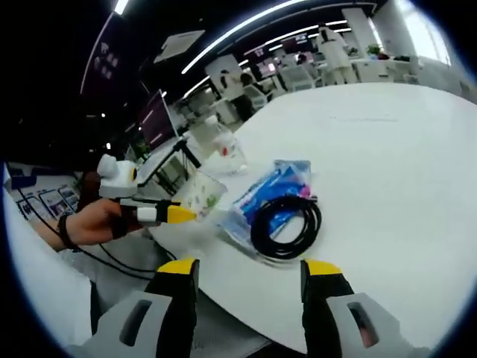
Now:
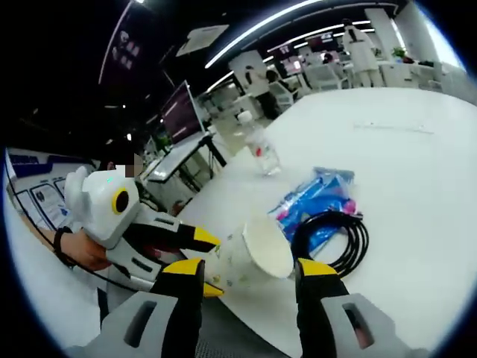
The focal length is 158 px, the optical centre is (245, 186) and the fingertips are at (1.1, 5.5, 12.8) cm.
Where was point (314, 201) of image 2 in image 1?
[272, 188]
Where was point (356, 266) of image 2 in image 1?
[312, 243]
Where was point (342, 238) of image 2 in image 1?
[299, 220]
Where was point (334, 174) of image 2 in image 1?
[289, 164]
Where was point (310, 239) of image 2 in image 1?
[270, 223]
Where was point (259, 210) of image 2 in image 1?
[226, 202]
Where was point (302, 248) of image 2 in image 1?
[263, 231]
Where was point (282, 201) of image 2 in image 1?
[246, 192]
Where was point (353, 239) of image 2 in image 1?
[309, 219]
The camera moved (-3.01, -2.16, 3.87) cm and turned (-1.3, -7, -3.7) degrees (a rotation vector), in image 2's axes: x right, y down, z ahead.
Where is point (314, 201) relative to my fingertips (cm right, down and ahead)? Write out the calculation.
Match in image 1: (272, 188)
Lens distortion: too large to triangulate
Estimated depth ≈ 24.4 cm
Right of the camera ≈ 11.6 cm
Down from the camera ≈ 2.5 cm
Offset = (right, down, depth) - fingertips = (11.6, 2.5, 24.4) - (1.1, 5.5, 12.8) = (10.5, -3.0, 11.6) cm
Between the fingers? no
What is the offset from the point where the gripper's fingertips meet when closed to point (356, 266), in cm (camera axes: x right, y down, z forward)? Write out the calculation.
Match in image 1: (312, 243)
Lens distortion: too large to triangulate
Estimated depth ≈ 14.5 cm
Right of the camera ≈ 14.2 cm
Down from the camera ≈ 10.3 cm
Offset = (right, down, depth) - fingertips = (14.2, 10.3, 14.5) - (1.1, 5.5, 12.8) = (13.1, 4.8, 1.7) cm
Between the fingers? no
